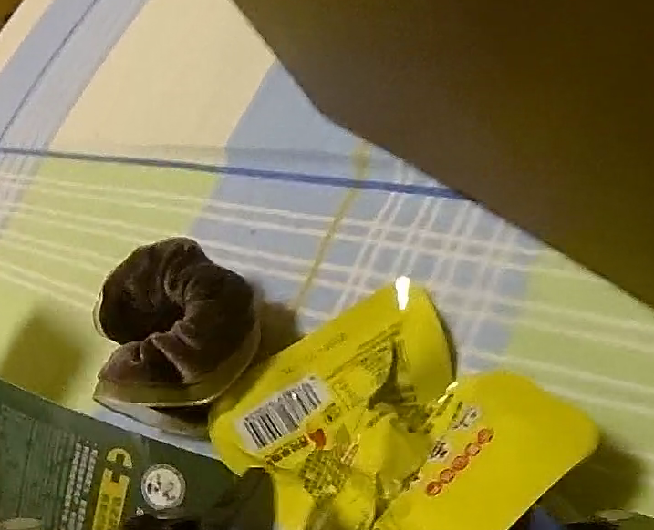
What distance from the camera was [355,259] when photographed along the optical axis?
227mm

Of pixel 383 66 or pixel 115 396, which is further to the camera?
pixel 115 396

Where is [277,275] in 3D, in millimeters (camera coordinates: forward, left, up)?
(240, 17, -4)

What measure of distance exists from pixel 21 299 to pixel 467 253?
0.222 m

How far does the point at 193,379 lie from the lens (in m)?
0.198

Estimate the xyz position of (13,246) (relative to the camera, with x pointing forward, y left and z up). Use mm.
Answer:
(341, 169, 13)

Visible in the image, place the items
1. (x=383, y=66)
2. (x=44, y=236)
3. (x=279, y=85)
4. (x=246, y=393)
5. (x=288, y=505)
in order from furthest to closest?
(x=44, y=236)
(x=279, y=85)
(x=246, y=393)
(x=288, y=505)
(x=383, y=66)

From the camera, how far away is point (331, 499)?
168 millimetres

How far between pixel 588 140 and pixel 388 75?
63 mm

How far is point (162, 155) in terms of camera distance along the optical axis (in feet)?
1.015

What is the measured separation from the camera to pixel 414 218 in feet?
0.735

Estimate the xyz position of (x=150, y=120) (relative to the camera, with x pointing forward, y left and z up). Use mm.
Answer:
(329, 89, 73)

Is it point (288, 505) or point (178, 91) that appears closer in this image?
point (288, 505)

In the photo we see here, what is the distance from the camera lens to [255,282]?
0.243m

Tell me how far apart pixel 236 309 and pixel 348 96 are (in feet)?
0.241

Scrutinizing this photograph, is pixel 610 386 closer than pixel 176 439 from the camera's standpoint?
Yes

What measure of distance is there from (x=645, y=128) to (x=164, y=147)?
25.2 cm

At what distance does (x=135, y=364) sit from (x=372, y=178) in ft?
0.339

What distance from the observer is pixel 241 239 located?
25.7 cm

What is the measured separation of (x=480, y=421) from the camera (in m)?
0.134

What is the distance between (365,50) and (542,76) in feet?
0.203

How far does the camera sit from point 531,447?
0.125m

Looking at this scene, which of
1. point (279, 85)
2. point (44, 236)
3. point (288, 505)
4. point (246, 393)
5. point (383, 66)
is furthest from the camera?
point (44, 236)
